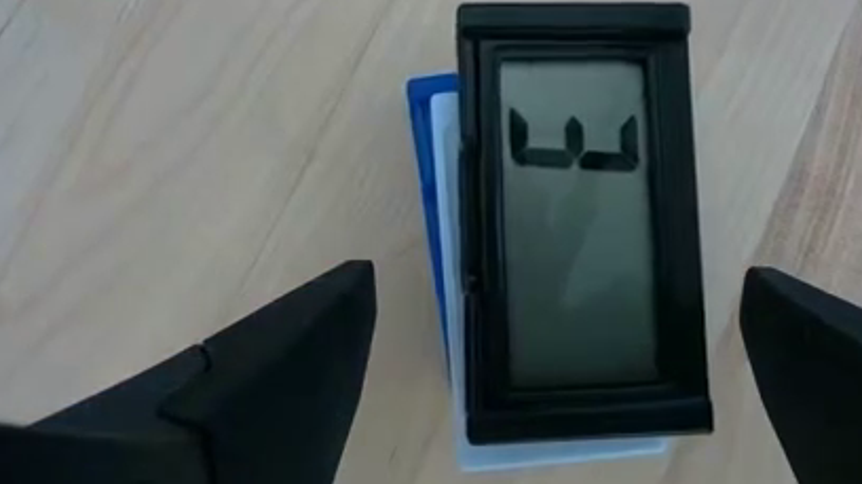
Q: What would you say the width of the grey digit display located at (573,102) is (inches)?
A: The grey digit display located at (573,102) has a width of 0.9 inches.
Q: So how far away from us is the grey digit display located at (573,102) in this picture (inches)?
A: The camera is separated from the grey digit display located at (573,102) by 4.1 inches.
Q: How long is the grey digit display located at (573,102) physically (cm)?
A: Taking its longest dimension, the grey digit display located at (573,102) measures about 4.8 centimeters.
